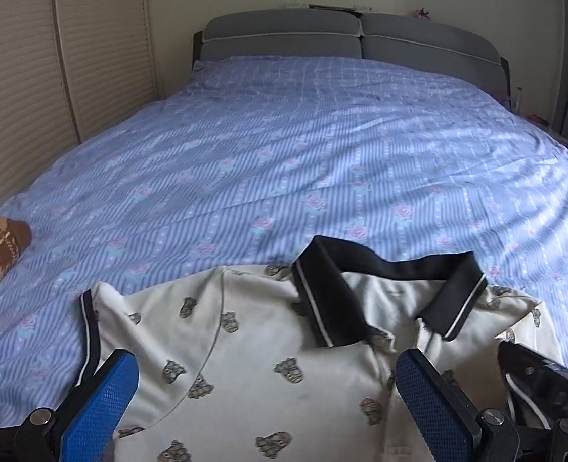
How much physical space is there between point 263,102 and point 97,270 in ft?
2.362

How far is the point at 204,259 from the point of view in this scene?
28.8cm

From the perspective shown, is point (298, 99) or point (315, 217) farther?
point (298, 99)

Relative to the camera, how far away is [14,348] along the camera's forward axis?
204mm

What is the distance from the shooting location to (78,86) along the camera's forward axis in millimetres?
1205

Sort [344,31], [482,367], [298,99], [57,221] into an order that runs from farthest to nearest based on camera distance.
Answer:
[344,31], [298,99], [57,221], [482,367]

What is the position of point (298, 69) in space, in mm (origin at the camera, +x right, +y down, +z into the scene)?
(68, -689, 1195)

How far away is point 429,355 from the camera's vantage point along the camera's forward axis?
0.209m

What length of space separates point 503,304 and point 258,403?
0.778 ft

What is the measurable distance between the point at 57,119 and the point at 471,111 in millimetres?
1811

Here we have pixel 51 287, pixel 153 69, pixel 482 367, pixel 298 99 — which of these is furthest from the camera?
pixel 153 69

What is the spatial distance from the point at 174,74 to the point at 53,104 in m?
1.013

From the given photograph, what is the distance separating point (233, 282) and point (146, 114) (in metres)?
0.857

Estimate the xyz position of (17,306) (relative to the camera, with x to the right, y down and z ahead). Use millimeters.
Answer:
(-304, 78, 250)

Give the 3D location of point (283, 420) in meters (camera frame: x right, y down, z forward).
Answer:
(0.001, 0.126, 0.180)

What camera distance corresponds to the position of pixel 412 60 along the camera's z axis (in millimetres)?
1387

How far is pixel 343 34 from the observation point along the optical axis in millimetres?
1452

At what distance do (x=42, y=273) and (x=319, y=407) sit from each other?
0.344 m

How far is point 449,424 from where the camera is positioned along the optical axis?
6.4 centimetres

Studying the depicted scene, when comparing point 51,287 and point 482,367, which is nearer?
point 482,367

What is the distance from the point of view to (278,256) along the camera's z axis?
29.4 cm

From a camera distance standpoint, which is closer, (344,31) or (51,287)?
(51,287)

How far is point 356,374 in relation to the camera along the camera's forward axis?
20.6 centimetres
